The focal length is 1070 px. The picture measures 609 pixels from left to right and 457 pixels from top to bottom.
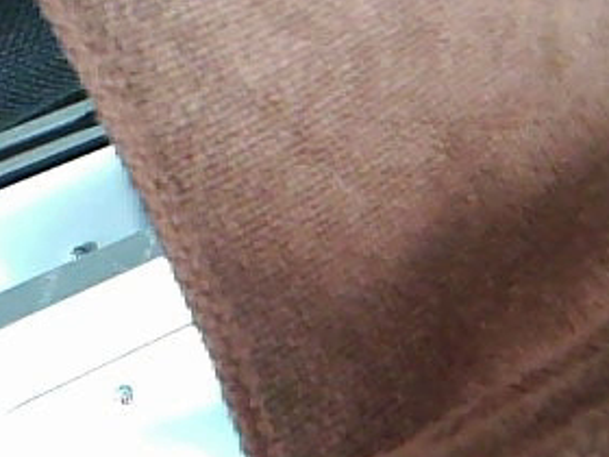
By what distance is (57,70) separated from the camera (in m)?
0.239

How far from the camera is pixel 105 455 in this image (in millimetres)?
483

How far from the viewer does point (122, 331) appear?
470 millimetres

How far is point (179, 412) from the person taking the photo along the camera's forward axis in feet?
1.613

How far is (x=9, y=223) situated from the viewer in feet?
1.860

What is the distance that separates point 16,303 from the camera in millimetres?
464

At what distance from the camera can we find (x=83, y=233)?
0.580 metres

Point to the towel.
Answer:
(520, 112)

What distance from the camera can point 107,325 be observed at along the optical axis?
46.6 cm
